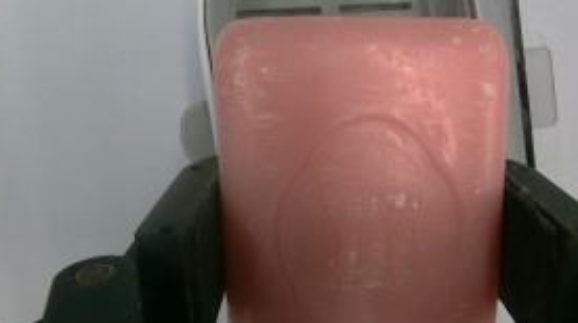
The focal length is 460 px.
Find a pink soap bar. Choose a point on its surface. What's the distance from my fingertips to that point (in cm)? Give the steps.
Where the fingertips would meet: at (354, 194), depth ≈ 11.2 cm
Pink soap bar: at (360, 99), depth ≈ 7.8 cm
Ahead = object depth - fingertip depth = 7.8 - 11.2 = -3.4 cm
Right of the fingertips ≈ -0.2 cm
Down from the fingertips ≈ -1.8 cm
Distance = √(ahead² + right² + down²) = √((-3.4)² + (-0.2)² + (-1.8)²) = 3.9 cm
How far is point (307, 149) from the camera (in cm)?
7.9
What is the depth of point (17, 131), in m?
0.170
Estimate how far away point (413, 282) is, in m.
0.083
